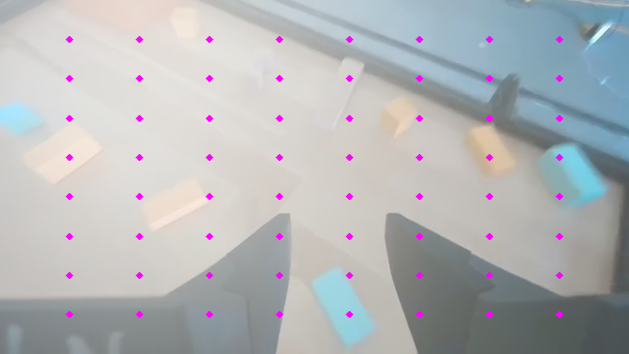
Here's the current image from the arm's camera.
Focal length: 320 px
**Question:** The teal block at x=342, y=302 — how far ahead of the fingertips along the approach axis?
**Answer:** 5.0 in

